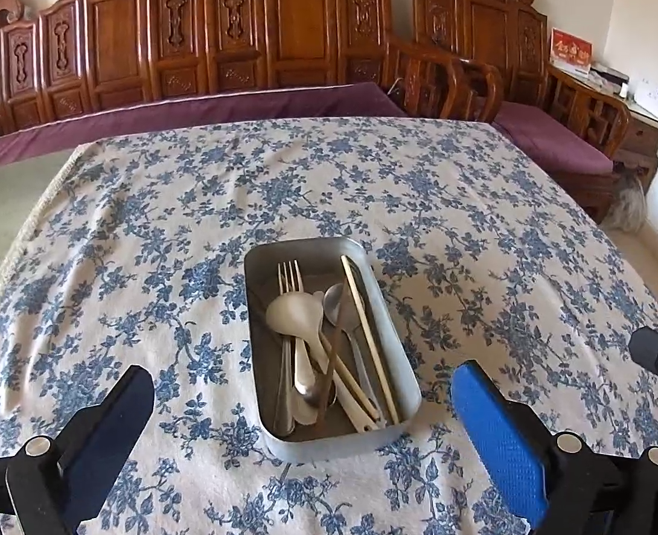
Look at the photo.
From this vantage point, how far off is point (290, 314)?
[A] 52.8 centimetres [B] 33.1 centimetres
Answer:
[B] 33.1 centimetres
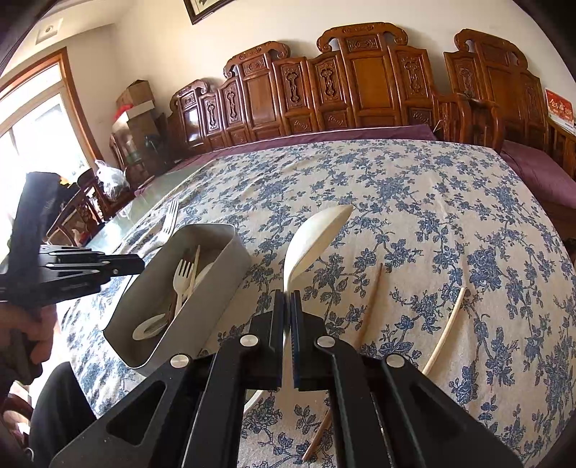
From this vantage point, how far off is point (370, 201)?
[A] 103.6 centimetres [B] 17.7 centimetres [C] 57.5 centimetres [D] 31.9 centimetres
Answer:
[D] 31.9 centimetres
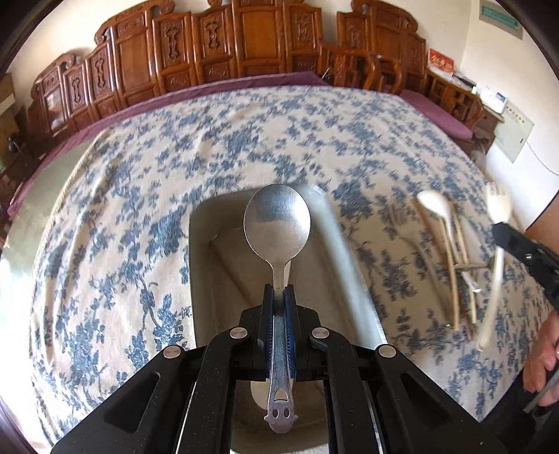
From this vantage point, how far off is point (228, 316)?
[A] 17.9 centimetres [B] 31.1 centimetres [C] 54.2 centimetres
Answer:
[A] 17.9 centimetres
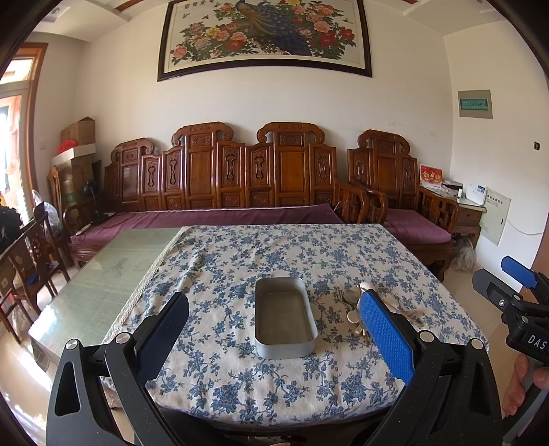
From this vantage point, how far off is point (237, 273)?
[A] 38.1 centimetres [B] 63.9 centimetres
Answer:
[B] 63.9 centimetres
